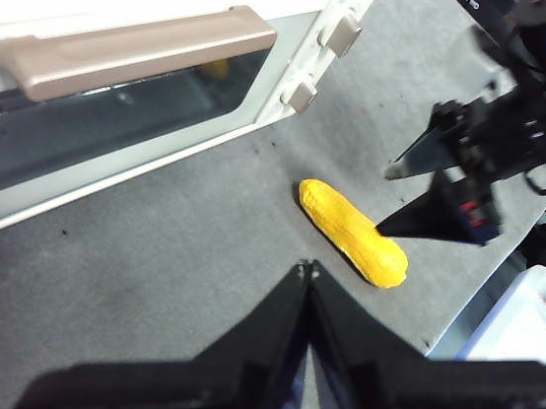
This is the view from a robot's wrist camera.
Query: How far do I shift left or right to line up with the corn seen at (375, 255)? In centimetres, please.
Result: right by 6.2 centimetres
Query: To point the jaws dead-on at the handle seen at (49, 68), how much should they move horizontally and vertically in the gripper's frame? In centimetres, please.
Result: left by 9.9 centimetres / up by 5.3 centimetres
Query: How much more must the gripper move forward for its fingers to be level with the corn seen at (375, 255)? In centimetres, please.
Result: 26.1 centimetres
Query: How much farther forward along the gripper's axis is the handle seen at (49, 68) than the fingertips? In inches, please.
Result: 2.8 inches
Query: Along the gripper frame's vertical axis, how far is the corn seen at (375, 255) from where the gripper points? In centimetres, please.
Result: down by 13.6 centimetres
